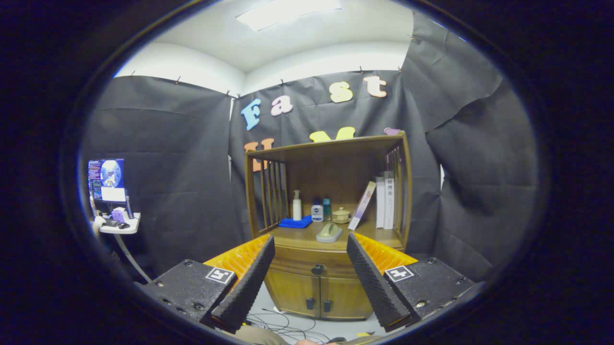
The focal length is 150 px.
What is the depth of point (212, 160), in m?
1.176
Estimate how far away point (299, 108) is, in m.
1.278
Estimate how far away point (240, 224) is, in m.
1.299
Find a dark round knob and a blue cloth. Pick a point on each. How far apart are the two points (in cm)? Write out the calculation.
Dark round knob: at (318, 269), depth ≈ 41.9 cm
Blue cloth: at (297, 224), depth ≈ 69.3 cm
Gap in the image plane ≈ 12.6 cm
Depth gap = 69.3 - 41.9 = 27.4 cm
Straight-line distance = sqrt(gap in the image plane^2 + depth gap^2) = sqrt(12.6^2 + 27.4^2) = 30.2 cm
